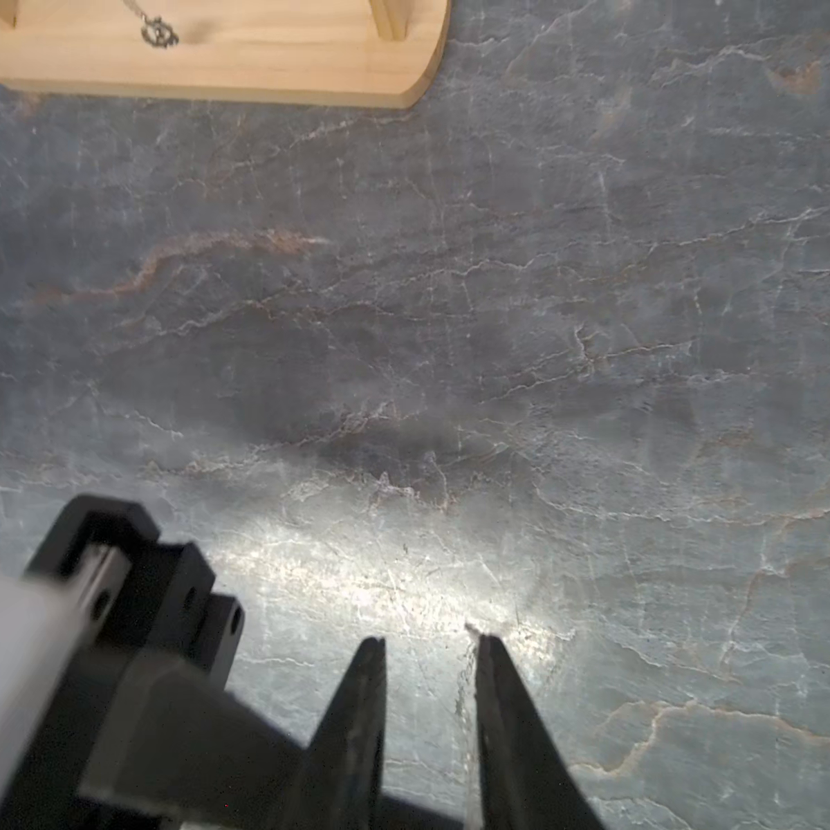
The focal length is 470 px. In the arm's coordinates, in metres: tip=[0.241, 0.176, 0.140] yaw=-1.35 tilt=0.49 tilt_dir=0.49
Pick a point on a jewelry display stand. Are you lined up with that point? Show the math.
Jewelry display stand: pixel (341, 53)
Spot straight below the gripper: (466, 519)
Offset right in the image ≈ -0.059 m
Offset up in the image ≈ 0.205 m
Image right, in the arm's axes = (cos(yaw), sin(yaw)) = (cos(-1.35), sin(-1.35)) = (0.219, -0.976)
Image up, in the arm's axes = (-sin(yaw), cos(yaw)) = (0.976, 0.219)
Move = offset right * image right + offset up * image up = -0.059 * (0.219, -0.976) + 0.205 * (0.976, 0.219) = (0.187, 0.102) m
Target = tip + move = (0.241, 0.176) + (0.187, 0.102) = (0.428, 0.278) m
Distance to move = sqrt(0.187^2 + 0.102^2) = 0.213 m
Lined up (within 0.02 m)? 0.213 >= 0.02, so no
